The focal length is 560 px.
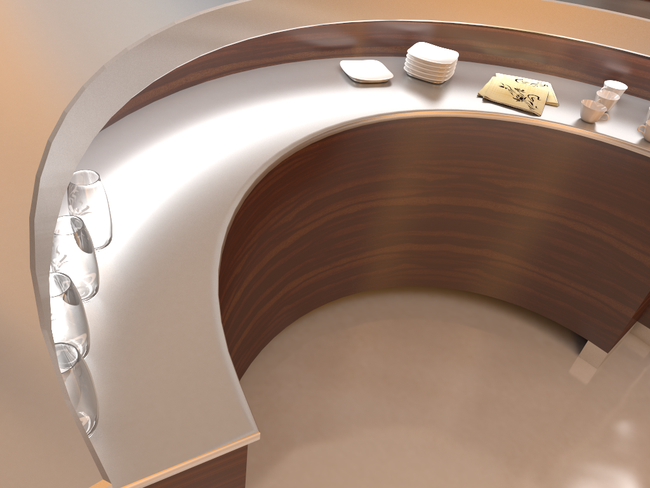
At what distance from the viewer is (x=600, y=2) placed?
1.73 meters

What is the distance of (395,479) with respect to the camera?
63.9 inches

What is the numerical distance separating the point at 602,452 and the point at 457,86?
1247 millimetres

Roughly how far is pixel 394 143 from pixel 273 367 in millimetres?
830

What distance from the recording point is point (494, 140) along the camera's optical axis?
1.75 metres

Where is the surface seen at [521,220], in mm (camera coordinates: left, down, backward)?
(-669, -81, -1918)

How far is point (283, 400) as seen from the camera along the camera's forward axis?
178 centimetres

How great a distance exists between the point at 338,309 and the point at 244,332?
1.95ft

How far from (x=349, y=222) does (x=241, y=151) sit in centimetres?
56

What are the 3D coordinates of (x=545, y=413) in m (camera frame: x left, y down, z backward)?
(-0.73, 0.56, -1.86)

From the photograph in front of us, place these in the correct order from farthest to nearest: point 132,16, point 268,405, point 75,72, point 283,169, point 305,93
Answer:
point 268,405 → point 305,93 → point 283,169 → point 132,16 → point 75,72

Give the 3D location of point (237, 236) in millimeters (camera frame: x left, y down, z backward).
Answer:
(202, -18, -1294)

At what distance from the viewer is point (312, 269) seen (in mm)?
1830

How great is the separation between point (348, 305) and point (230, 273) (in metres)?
0.90

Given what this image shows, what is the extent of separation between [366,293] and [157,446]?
4.97 ft

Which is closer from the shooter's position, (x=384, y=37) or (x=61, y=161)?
(x=61, y=161)

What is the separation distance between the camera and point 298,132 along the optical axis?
144 centimetres

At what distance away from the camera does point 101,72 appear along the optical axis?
95cm

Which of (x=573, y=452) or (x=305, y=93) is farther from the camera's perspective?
(x=573, y=452)

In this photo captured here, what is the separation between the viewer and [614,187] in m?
1.73

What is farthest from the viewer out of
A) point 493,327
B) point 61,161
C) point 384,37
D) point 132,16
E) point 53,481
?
point 493,327

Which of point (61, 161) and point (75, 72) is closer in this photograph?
point (61, 161)

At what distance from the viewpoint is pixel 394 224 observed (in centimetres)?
191
